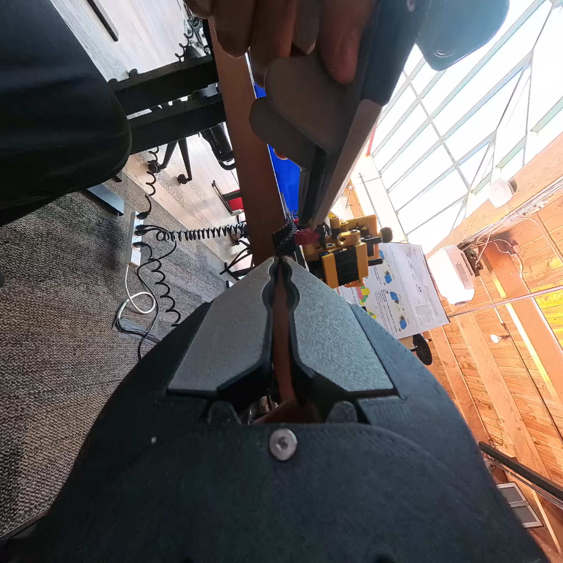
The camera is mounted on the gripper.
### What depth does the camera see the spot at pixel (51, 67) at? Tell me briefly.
7.9 inches, roughly.

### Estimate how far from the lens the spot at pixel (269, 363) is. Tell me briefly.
The camera is 3.0 inches from the spot at pixel (269, 363).

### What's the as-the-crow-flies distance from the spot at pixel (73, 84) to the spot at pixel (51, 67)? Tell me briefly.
About 0.8 inches, straight-line.

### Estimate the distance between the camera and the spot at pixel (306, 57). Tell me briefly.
4.4 inches from the camera.

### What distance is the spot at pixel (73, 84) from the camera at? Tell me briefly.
8.7 inches, roughly.

